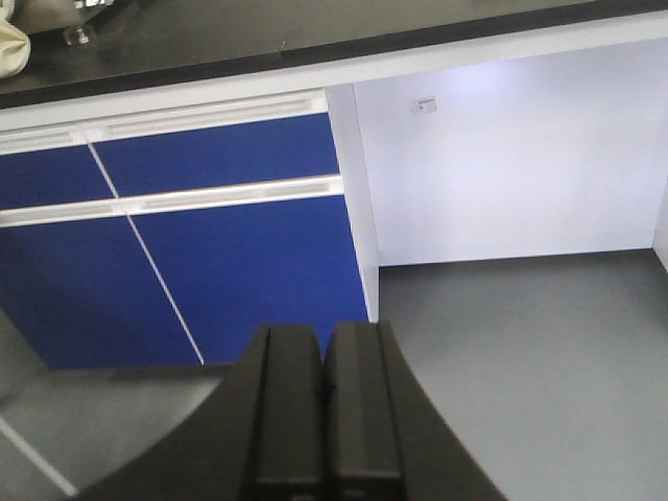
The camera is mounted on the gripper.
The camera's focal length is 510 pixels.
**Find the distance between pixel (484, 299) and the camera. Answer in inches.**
I'd say 49.4 inches.

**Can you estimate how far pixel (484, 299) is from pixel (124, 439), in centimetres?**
It comes to 88.6 centimetres.

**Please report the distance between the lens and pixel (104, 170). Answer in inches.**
Estimated at 33.6 inches.

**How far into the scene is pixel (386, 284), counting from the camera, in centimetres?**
Estimated at 135.5 centimetres.

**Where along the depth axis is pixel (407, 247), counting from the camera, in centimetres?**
The depth is 133.0 centimetres.

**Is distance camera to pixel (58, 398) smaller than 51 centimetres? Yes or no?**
No

